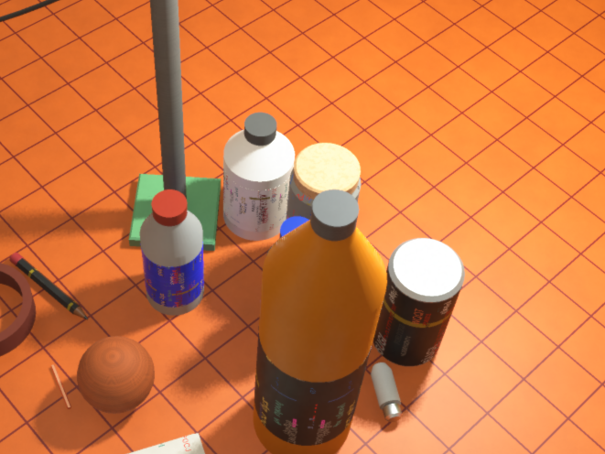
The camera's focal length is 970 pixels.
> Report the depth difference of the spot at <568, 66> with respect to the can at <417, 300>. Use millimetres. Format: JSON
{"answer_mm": 351}
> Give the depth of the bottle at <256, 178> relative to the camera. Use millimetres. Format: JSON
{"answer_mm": 902}
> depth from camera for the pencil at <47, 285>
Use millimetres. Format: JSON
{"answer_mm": 919}
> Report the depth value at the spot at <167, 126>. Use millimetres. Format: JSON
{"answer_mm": 865}
